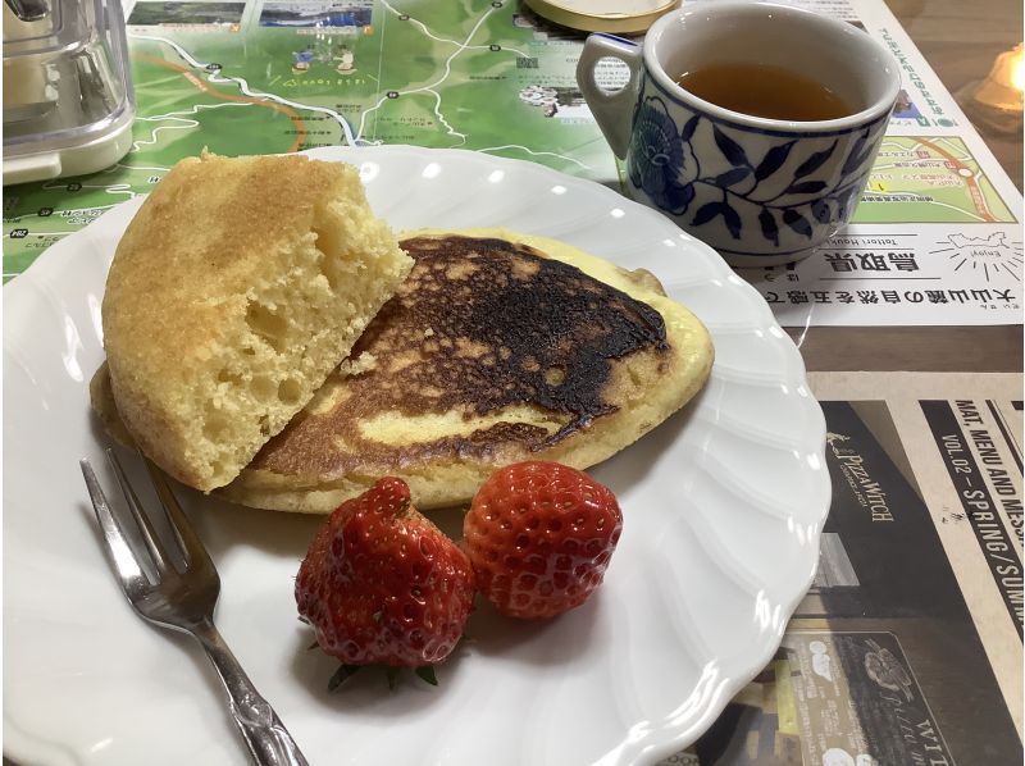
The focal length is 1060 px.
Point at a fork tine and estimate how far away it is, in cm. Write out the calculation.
Position in the image: (113, 536)
Opposite edges: (82, 459), (136, 589)
Size in pixels = √((136 − 82)² + (589 − 459)²) = 141 px
Actual size ≈ 3.0 cm
Depth = focal length × actual size ÷ size in pixels = 1060 × 3.0 ÷ 141 = 22.6 cm
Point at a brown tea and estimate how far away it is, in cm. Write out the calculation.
Position in the image: (764, 91)
Opposite edges: (678, 77), (852, 110)
Size in pixels = √((852 − 678)² + (110 − 77)²) = 177 px
Actual size ≈ 5.5 cm
Depth = focal length × actual size ÷ size in pixels = 1060 × 5.5 ÷ 177 = 32.9 cm
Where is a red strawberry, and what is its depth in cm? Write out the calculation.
Position in the image: (385, 583)
Opposite edges: (347, 501), (423, 665)
Size in pixels = √((423 − 347)² + (665 − 501)²) = 181 px
Actual size ≈ 3.5 cm
Depth = focal length × actual size ÷ size in pixels = 1060 × 3.5 ÷ 181 = 20.5 cm
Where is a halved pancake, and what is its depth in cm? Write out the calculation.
Position in the image: (487, 375)
Opposite edges: (218, 491), (679, 306)
Size in pixels = √((679 − 218)² + (491 − 306)²) = 497 px
Actual size ≈ 12.0 cm
Depth = focal length × actual size ÷ size in pixels = 1060 × 12.0 ÷ 497 = 25.6 cm
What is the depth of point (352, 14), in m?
0.43
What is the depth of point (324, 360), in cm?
25.9
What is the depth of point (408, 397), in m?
0.25
